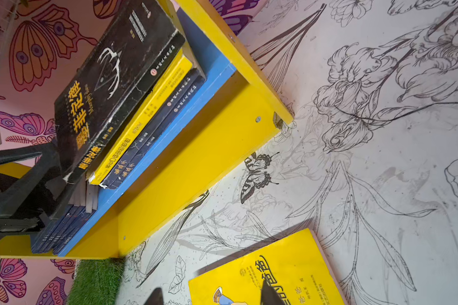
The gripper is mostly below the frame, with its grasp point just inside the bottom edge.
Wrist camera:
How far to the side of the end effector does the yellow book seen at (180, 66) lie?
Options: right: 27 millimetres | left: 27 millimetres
left: 27 millimetres
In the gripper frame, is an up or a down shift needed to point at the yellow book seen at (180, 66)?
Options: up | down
up
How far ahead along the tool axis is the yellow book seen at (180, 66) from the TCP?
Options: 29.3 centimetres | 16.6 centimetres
16.6 centimetres
